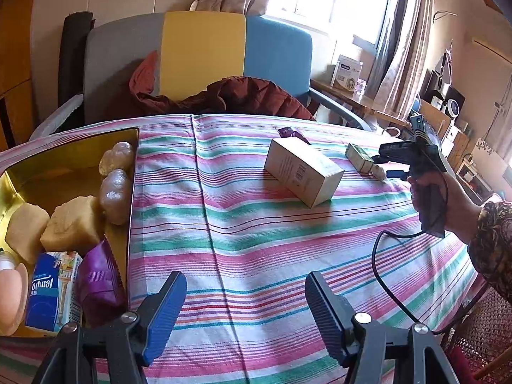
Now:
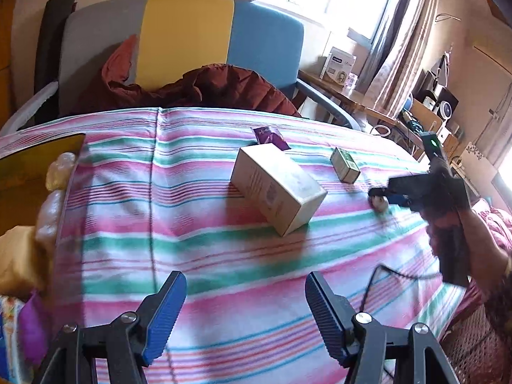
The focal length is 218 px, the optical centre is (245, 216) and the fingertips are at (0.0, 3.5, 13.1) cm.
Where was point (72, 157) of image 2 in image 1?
[128, 145]
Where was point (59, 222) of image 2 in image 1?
[126, 190]
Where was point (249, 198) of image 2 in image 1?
[281, 180]
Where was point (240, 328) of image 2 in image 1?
[284, 272]
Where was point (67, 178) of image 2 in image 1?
[125, 162]
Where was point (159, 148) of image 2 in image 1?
[199, 145]
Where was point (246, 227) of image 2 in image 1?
[281, 200]
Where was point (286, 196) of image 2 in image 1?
[312, 172]
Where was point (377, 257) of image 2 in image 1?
[391, 228]
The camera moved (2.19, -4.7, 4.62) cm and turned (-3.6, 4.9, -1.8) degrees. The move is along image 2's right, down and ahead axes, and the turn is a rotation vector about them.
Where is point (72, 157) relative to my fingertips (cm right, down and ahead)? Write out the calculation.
Match in image 1: (128, 145)
Lens distortion: too large to triangulate
Estimated depth ≈ 17.9 cm
Right of the camera ≈ -19.2 cm
Down from the camera ≈ -6.5 cm
Offset = (right, down, depth) - fingertips = (-19.2, -6.5, 17.9) - (0.0, 3.5, 13.1) = (-19.2, -10.0, 4.8) cm
Would the fingertips close on that exact spot? no
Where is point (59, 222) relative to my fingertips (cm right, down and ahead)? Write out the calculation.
Match in image 1: (126, 190)
Lens distortion: too large to triangulate
Estimated depth ≈ 13.4 cm
Right of the camera ≈ -15.7 cm
Down from the camera ≈ 0.5 cm
Offset = (right, down, depth) - fingertips = (-15.7, 0.5, 13.4) - (0.0, 3.5, 13.1) = (-15.7, -3.0, 0.3) cm
Would the fingertips close on that exact spot? no
